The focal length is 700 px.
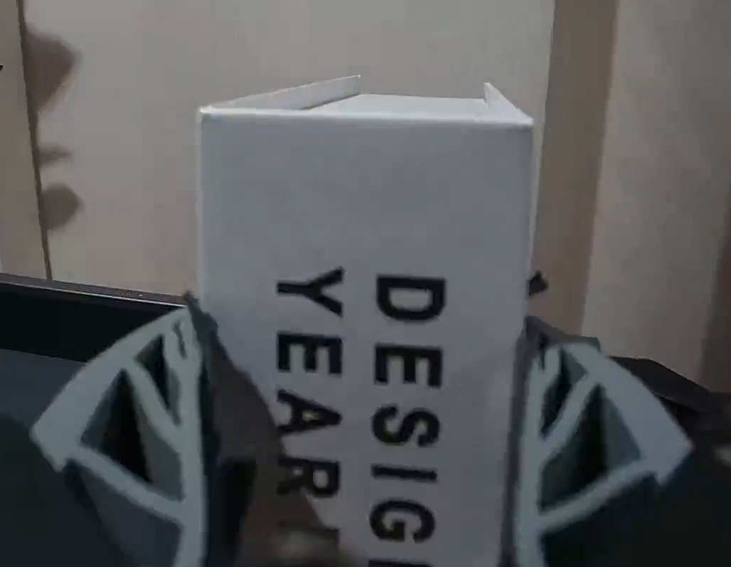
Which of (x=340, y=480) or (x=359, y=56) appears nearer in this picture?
(x=340, y=480)

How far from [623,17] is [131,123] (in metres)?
1.22

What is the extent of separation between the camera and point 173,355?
10.3 centimetres

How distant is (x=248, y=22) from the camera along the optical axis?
5.037 feet

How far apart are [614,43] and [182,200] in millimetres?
1121

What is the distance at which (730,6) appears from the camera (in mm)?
1371

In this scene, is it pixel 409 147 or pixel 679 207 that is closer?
pixel 409 147

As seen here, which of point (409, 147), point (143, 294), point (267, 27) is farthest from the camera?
point (267, 27)

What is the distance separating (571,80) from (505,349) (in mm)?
1520

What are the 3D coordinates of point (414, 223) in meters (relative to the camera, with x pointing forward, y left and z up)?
(0.108, -0.008, 0.008)

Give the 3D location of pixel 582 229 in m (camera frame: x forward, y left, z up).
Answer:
(1.652, -0.516, 0.114)

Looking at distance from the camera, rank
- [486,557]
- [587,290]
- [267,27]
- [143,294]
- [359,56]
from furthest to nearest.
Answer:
1. [587,290]
2. [267,27]
3. [359,56]
4. [143,294]
5. [486,557]

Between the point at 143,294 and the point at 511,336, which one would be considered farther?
the point at 143,294

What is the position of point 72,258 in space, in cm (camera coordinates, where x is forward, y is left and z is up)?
(191.6, 81.2, 5.0)

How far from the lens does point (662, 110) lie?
1496mm

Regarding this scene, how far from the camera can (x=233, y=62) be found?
5.205 ft

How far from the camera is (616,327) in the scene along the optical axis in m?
1.75

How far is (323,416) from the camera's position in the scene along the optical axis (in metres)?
0.12

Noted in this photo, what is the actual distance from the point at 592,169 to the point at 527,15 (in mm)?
458

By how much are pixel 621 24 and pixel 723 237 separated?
56.7 cm

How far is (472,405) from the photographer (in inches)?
4.62

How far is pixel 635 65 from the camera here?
1461 millimetres

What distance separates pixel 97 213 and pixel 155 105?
360 mm
